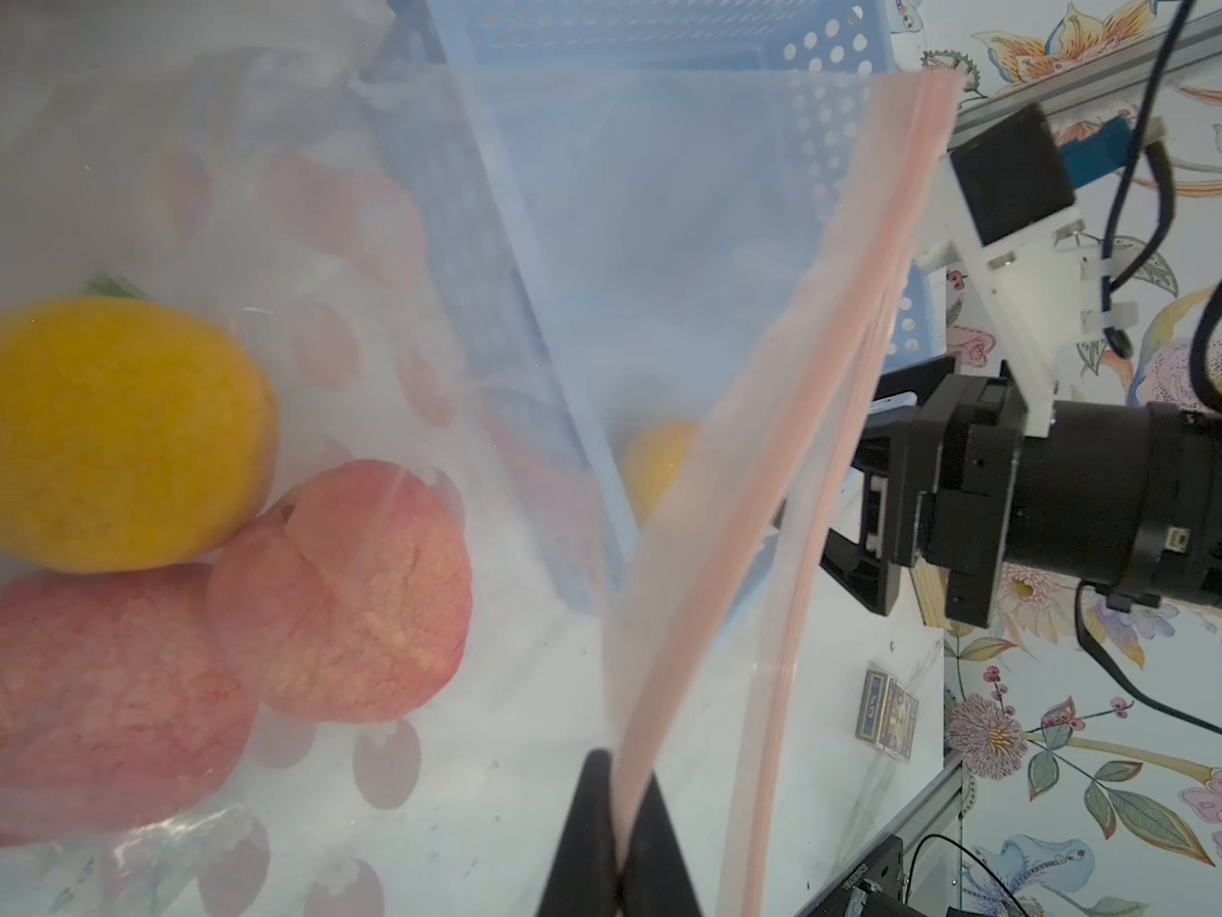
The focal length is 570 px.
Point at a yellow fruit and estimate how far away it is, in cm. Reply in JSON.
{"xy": [110, 409], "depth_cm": 12.4}
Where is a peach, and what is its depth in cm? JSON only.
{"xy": [338, 600], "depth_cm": 14.4}
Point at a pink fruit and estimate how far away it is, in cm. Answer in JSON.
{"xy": [93, 711], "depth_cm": 13.3}
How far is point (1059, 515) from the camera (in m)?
0.176
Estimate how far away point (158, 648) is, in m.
0.139
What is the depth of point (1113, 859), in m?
0.612
